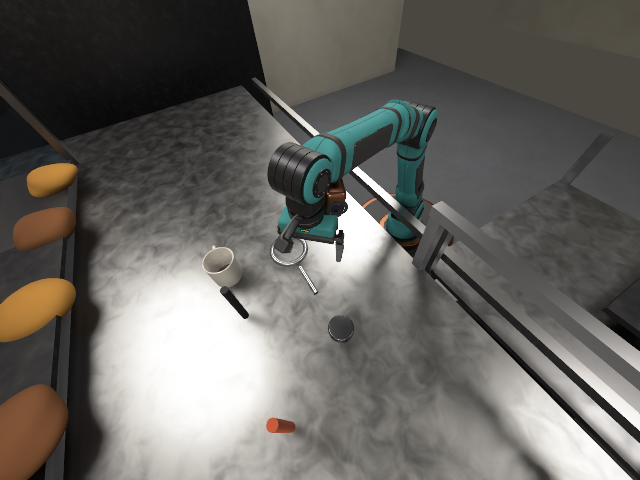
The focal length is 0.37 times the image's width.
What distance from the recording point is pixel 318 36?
9.971 ft

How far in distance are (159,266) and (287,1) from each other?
3169mm

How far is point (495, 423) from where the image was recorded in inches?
20.80

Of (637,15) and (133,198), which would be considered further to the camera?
(637,15)

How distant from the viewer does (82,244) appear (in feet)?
3.020

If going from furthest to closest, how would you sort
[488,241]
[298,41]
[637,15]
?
[637,15] → [298,41] → [488,241]

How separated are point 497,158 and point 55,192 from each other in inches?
125.93

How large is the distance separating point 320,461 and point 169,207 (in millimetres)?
961

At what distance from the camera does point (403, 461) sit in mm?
504

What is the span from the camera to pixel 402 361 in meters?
0.611

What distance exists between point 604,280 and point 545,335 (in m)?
0.368

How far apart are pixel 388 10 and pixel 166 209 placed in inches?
152.82

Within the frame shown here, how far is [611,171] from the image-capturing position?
2.263 meters

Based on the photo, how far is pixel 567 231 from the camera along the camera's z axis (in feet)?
2.868

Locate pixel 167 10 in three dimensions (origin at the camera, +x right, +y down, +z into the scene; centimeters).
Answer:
(-96.4, -145.1, 161.2)

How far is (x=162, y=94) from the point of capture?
1.885 m

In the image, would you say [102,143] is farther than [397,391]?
Yes

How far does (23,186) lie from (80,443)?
108.4cm

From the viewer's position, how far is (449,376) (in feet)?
1.920

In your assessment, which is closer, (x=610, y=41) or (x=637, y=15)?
(x=637, y=15)

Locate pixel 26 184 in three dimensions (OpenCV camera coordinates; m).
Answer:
(-1.220, -0.231, 1.060)

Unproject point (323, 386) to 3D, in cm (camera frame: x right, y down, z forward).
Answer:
(0.8, 34.0, 59.2)

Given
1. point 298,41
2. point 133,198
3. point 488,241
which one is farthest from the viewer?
point 298,41
